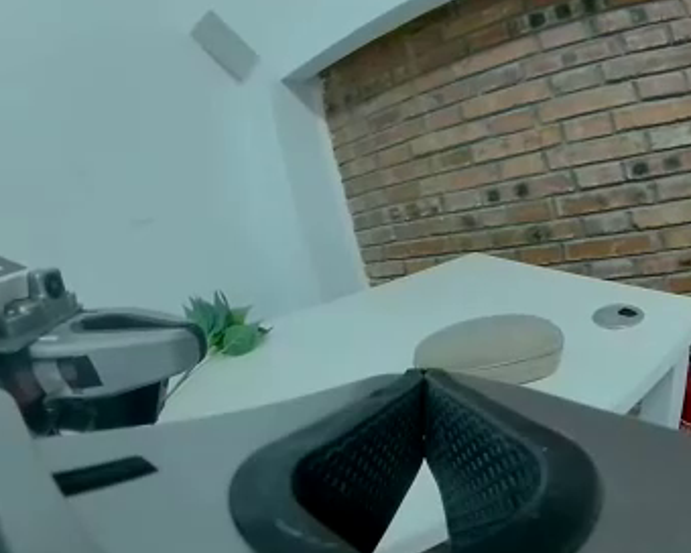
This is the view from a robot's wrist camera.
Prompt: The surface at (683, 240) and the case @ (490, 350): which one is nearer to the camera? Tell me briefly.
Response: Closer: the case @ (490, 350)

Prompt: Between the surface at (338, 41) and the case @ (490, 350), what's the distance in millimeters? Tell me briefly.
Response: The distance is about 849 millimetres.

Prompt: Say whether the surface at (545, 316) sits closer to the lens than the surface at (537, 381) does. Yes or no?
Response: No.

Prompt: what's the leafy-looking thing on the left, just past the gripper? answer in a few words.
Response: a plant with pointed leaves

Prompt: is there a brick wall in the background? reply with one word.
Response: yes

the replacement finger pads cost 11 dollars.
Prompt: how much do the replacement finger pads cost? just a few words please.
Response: 11 dollars

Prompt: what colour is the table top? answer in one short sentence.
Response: the table top is white.

